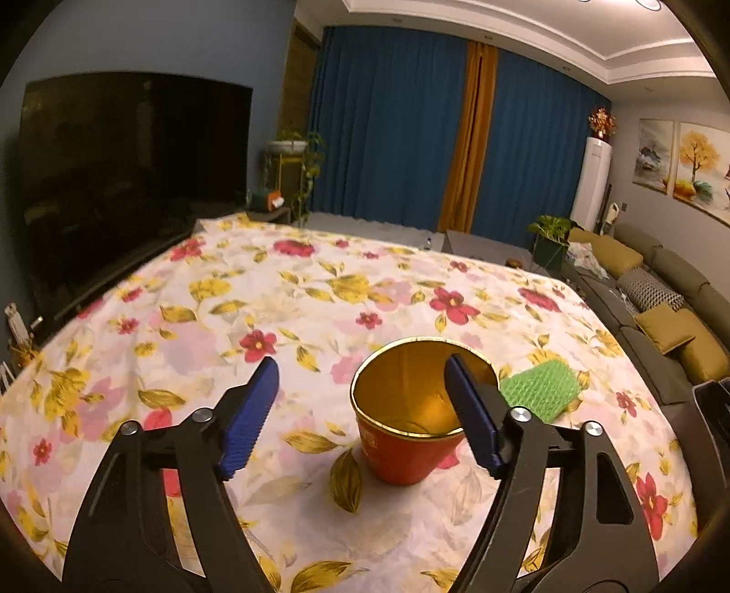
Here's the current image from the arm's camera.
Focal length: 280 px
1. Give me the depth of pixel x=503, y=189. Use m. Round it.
Around 2.76 metres.
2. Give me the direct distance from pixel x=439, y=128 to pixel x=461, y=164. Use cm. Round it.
Around 47 centimetres.
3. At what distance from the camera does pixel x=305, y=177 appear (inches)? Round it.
Around 82 inches.
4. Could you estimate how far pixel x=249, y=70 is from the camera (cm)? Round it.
Around 141 centimetres.
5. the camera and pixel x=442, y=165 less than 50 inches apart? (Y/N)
N.
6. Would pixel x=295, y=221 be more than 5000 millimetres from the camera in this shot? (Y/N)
N.
